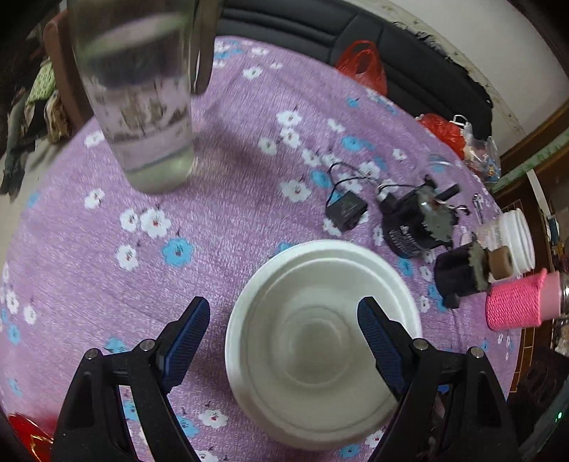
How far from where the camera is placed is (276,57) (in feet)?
0.841

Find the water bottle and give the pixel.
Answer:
[139, 96]

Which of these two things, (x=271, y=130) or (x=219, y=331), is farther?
(x=271, y=130)

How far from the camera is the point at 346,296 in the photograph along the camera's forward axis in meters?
0.155

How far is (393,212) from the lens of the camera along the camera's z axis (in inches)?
7.32

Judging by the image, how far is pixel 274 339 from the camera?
142mm

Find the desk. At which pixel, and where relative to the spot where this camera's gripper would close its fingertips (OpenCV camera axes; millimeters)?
(231, 220), offset (-40, -49, 33)

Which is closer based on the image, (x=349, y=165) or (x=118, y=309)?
(x=118, y=309)

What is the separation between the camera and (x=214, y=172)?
171 mm

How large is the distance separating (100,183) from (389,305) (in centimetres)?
25.4

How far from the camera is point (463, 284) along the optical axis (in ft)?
0.550

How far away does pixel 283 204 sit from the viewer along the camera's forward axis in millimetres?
179

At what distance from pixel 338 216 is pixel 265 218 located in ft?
0.198

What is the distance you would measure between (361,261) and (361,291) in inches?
1.00

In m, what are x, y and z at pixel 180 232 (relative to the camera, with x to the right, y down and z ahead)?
(-0.077, -0.005, 0.149)

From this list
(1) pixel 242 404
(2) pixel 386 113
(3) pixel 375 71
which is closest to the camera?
(1) pixel 242 404

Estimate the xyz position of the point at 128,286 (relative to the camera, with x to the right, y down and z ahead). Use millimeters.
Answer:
(-112, 34, 125)

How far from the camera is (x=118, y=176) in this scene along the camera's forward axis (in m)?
0.144

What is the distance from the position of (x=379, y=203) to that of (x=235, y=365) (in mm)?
191
